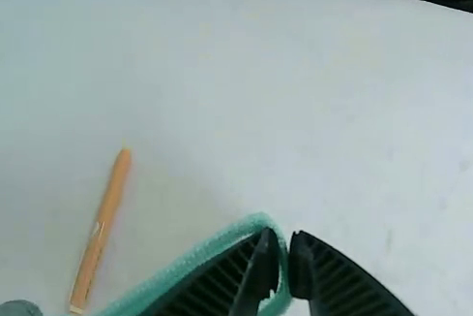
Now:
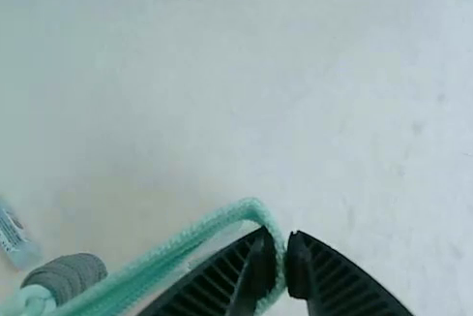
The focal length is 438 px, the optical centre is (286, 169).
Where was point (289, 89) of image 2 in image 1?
[343, 112]
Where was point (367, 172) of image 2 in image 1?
[410, 200]
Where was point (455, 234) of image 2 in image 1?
out of view
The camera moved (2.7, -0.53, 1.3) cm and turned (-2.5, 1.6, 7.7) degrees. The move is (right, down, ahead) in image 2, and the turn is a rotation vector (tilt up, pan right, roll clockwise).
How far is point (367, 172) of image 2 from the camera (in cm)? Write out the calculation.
In image 1: (410, 200)
Lens distortion: small
Corrected for the turn = (410, 200) rotated by (2.5, -1.6, -7.7) degrees = (398, 165)
Parallax in x = 398 - 367 = 31 px
Pixels from centre = 398 - 286 = 112 px
Depth = (focal length * move right - pixels from centre * move ahead) / parallax = (438 * 2.7 - 112 * 1.3) / 31 = (1182.6 - 145.6) / 31 = 1037 / 31 = 33.5 cm
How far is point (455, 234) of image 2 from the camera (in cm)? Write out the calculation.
In image 1: out of view, so can't triangulate
Depth: about 31.6 cm
